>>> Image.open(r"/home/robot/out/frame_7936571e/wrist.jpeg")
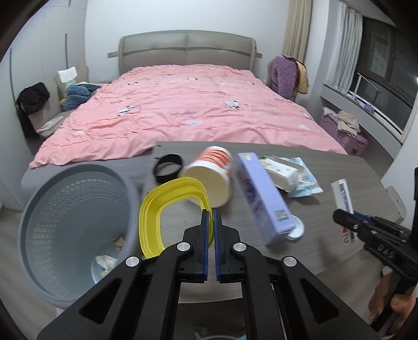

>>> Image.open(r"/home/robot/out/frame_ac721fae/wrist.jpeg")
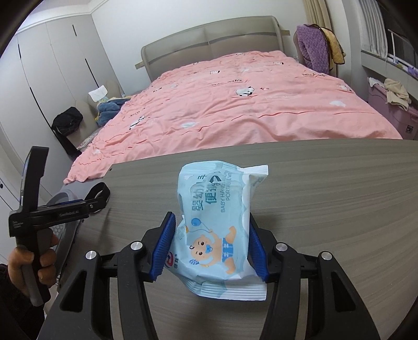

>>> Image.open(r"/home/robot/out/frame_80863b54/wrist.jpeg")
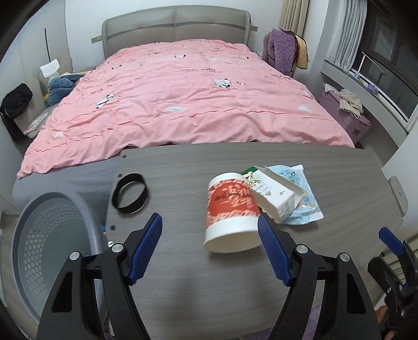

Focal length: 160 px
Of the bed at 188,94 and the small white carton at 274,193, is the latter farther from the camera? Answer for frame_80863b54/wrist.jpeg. no
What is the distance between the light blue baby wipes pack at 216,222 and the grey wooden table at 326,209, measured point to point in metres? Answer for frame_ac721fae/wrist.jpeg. It comes to 0.128m.
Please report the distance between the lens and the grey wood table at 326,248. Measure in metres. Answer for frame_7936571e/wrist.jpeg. 0.195m or so.
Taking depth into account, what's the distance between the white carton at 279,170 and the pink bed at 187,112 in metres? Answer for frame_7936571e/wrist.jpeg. Somewhere around 0.565m.
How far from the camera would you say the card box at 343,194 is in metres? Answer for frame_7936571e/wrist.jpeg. Its depth is about 0.150m.
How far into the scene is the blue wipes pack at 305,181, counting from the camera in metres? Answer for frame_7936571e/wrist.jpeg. Roughly 0.261m from the viewpoint.
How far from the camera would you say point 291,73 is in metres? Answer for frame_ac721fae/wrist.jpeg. 0.748m, roughly.
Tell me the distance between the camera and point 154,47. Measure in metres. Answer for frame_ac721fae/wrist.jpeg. The depth is 1.592m.
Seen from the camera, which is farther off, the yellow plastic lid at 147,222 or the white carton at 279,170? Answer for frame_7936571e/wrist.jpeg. The white carton is deeper.
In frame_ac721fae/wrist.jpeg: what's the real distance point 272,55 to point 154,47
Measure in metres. About 1.548m, straight-line.
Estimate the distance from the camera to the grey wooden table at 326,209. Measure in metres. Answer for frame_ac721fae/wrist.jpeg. Depth: 0.137m.
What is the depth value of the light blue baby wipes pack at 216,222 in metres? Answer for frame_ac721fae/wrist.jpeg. Around 0.098m.
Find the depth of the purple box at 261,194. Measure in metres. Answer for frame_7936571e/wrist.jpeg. It's 0.210m away.
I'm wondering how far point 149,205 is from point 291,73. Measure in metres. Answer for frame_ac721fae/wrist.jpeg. Around 1.042m.
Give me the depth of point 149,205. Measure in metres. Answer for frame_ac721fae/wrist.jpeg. Around 0.210m.
